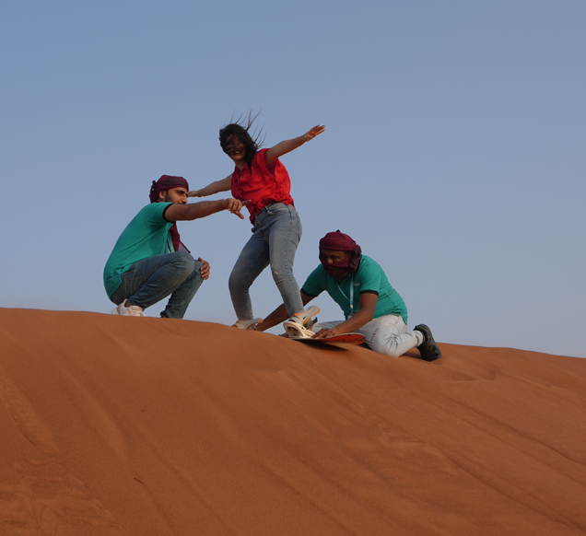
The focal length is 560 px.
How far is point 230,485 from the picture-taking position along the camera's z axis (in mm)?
2314

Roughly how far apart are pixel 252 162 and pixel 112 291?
1.74 meters

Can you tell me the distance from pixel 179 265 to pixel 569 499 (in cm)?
332

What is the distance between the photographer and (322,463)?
2.60m

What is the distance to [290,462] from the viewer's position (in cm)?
256

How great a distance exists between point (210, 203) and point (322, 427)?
2.14 meters

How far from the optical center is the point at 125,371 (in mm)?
2990

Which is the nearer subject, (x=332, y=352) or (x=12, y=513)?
(x=12, y=513)

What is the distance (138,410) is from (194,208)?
2240 millimetres

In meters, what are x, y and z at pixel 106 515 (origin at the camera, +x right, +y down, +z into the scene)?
(-0.67, 0.88, 2.01)

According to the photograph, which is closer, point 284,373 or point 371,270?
point 284,373

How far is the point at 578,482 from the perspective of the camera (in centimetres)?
289

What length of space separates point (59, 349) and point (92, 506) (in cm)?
125

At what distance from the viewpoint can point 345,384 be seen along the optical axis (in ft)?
11.8

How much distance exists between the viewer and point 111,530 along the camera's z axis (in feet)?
6.42

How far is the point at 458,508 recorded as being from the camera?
2402 mm

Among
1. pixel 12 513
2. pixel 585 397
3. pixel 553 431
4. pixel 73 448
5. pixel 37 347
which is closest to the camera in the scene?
pixel 12 513

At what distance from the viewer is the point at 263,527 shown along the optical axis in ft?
6.94

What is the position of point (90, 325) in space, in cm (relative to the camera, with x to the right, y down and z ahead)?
(-124, 35, 346)

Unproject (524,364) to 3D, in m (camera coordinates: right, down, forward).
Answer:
(2.51, 1.04, 6.12)

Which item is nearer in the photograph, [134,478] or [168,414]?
[134,478]

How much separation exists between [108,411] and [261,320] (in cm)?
257

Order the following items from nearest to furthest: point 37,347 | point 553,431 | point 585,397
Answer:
1. point 37,347
2. point 553,431
3. point 585,397
